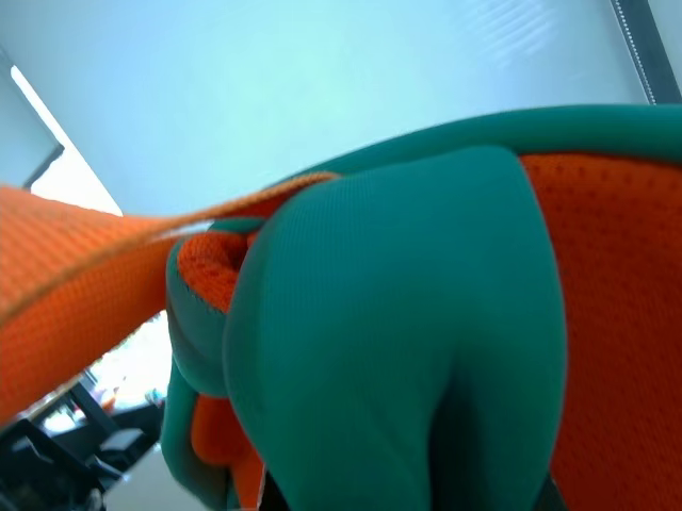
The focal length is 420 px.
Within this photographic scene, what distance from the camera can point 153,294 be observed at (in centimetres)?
8.8

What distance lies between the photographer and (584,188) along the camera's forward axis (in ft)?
0.205

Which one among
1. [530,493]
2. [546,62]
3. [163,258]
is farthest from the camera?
[546,62]

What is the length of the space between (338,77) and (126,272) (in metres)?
0.704

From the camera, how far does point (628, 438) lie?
0.264ft

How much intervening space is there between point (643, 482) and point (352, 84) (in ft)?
2.329

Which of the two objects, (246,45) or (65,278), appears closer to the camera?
(65,278)

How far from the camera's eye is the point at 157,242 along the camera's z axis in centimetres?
7.9

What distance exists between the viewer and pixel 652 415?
75mm

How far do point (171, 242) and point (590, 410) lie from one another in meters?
0.090

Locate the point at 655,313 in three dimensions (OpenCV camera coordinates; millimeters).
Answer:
(52, 9, 67)

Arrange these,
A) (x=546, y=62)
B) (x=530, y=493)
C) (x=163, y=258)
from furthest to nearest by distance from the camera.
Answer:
1. (x=546, y=62)
2. (x=163, y=258)
3. (x=530, y=493)

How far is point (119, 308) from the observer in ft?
0.262

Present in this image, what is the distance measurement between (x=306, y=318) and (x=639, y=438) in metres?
0.071

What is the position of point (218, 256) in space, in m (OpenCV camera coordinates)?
(-0.021, 0.000, 0.076)

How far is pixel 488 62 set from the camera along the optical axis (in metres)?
0.641

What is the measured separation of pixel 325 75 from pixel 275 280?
0.726m

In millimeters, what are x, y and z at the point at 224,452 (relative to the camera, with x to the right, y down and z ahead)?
(-27, 47, 100)

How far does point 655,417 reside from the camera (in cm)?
7.5

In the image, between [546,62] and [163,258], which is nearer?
[163,258]

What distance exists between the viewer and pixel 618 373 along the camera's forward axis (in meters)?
0.077

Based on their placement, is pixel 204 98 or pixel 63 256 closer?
pixel 63 256
